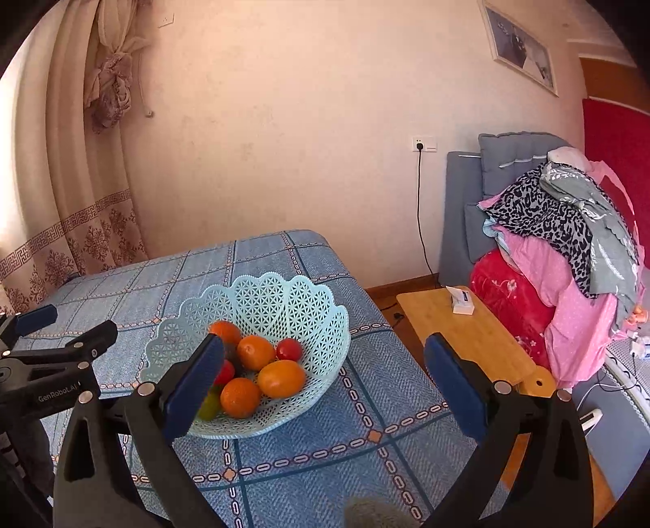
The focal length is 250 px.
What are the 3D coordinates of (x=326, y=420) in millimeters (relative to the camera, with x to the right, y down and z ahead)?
(3, 135, 189)

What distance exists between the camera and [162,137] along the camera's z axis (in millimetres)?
883

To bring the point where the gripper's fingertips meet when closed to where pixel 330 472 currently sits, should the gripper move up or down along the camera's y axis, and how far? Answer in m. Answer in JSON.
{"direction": "down", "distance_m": 0.121}

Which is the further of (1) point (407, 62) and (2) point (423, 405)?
(1) point (407, 62)

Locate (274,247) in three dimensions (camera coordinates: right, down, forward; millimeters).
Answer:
(-100, -40, 513)

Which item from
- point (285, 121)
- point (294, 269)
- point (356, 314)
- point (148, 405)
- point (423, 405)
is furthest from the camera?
point (285, 121)

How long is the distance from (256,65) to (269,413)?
1.261 meters

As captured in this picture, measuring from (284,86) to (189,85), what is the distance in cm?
45.6

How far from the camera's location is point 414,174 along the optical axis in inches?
48.87

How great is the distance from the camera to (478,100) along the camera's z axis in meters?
1.076

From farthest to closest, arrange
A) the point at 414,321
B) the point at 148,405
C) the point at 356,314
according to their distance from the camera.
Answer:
the point at 414,321 → the point at 356,314 → the point at 148,405

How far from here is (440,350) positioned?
9.1cm

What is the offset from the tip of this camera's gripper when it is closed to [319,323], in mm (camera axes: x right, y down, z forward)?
(-4, 24, 134)

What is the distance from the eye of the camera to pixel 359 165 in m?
1.165

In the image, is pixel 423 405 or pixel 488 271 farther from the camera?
pixel 488 271

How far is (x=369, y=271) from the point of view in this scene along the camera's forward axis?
1448mm

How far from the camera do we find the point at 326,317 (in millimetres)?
260

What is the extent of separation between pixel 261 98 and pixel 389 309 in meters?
1.263

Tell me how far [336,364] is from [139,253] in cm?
127.1

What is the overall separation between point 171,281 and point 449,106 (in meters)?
1.552

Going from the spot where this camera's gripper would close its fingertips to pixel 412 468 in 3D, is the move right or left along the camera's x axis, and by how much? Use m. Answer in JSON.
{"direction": "right", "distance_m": 0.069}

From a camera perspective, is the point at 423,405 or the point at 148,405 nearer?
the point at 148,405

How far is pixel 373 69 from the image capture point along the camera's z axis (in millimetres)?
946

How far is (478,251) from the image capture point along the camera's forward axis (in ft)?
3.886

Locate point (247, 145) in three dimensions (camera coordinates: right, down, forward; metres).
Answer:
(-0.342, -0.555, 1.012)

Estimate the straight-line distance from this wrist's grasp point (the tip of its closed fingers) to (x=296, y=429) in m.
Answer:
0.117

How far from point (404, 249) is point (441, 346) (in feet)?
4.664
